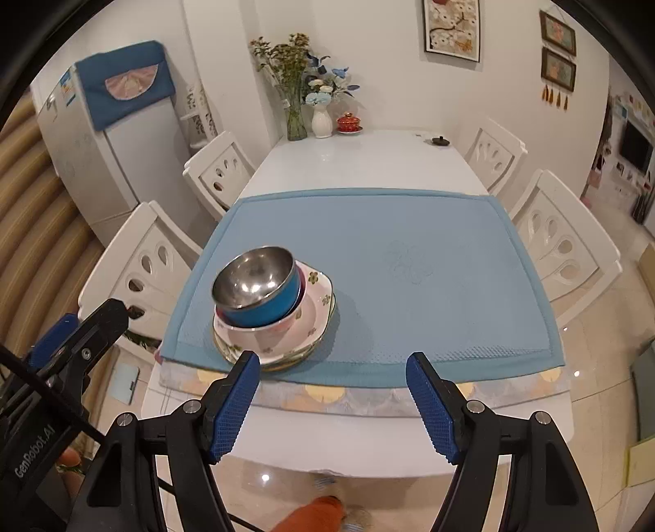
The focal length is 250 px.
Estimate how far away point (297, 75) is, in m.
0.728
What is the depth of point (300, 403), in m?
0.313
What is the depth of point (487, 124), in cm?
66.0
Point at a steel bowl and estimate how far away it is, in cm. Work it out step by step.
Position in the image: (256, 290)
Edge pixels: (216, 304), (299, 271)
Apparent size = √((299 − 216)² + (304 − 271)²) = 89 px
True size ≈ 10.7 cm
Distance = focal length × true size ÷ apparent size = 250 × 10.7 ÷ 89 = 30.1 cm
